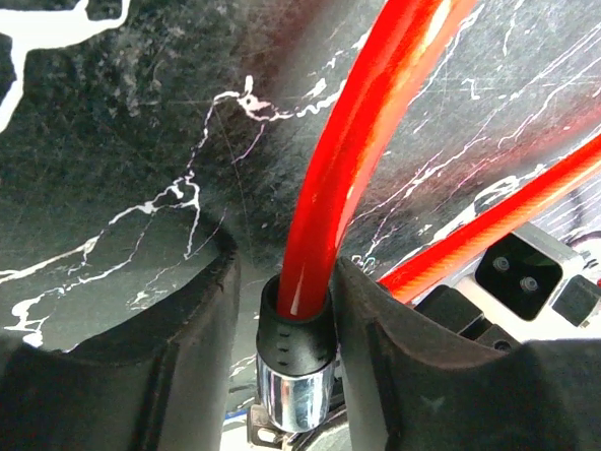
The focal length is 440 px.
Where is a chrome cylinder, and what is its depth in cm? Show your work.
Pixel: (293, 395)
Edges: (260, 393), (329, 397)
Size in the image = √((329 - 260)² + (397 - 393)²) = 69 px
Real size ≈ 2.2 cm
Distance from the camera = focal length × real size / size in the image = 440 × 2.2 / 69 = 14.0 cm
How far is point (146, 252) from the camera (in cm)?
12.7
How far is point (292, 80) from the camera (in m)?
0.095
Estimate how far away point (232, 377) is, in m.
0.283
